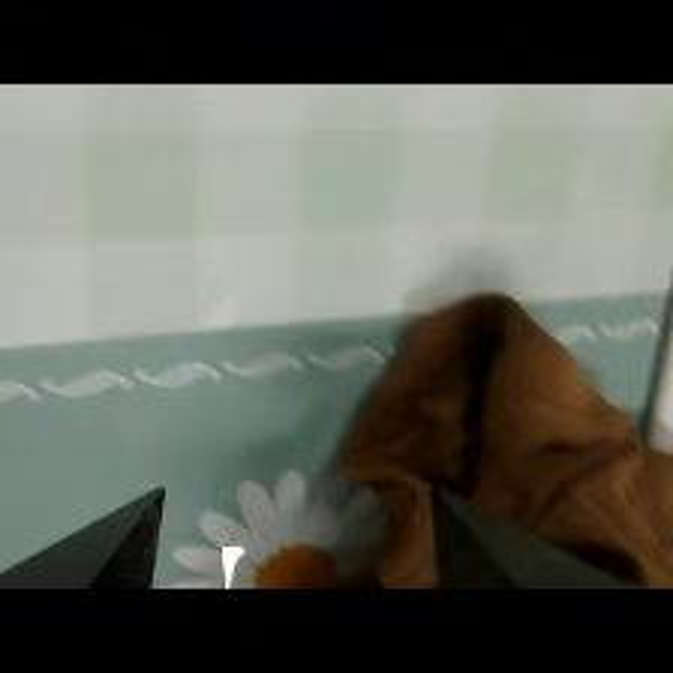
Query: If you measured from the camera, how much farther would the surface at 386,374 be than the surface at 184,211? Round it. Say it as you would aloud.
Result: Five centimetres
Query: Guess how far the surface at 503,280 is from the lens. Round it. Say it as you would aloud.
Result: Thirty-three centimetres
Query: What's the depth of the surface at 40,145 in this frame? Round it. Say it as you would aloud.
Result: Twenty-six centimetres
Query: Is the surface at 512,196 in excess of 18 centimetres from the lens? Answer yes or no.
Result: Yes
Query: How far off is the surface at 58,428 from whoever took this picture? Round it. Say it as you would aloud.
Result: Thirty centimetres
